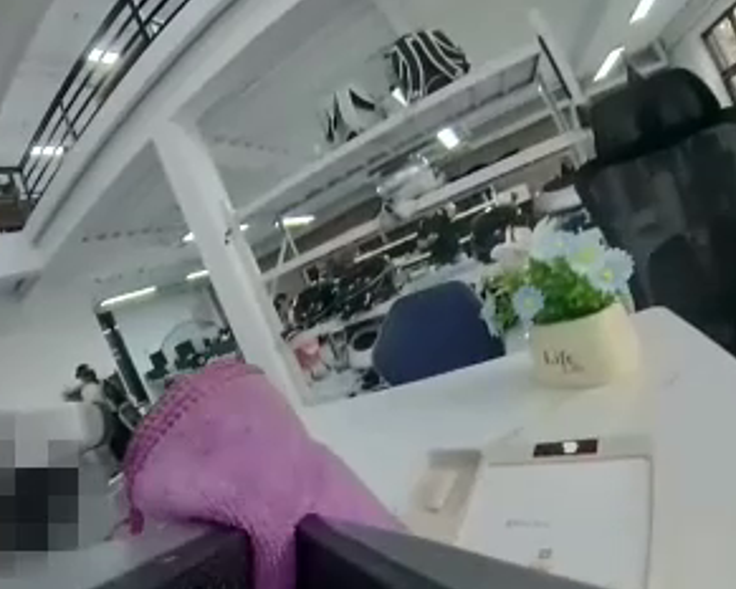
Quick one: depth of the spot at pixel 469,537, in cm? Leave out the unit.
19.2
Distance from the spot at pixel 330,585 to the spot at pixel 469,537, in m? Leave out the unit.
0.145
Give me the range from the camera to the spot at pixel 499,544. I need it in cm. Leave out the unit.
17.9
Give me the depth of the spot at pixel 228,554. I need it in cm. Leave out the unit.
7.7
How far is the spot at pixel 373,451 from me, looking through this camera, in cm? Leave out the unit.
47.8
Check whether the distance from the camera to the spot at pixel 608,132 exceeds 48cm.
yes
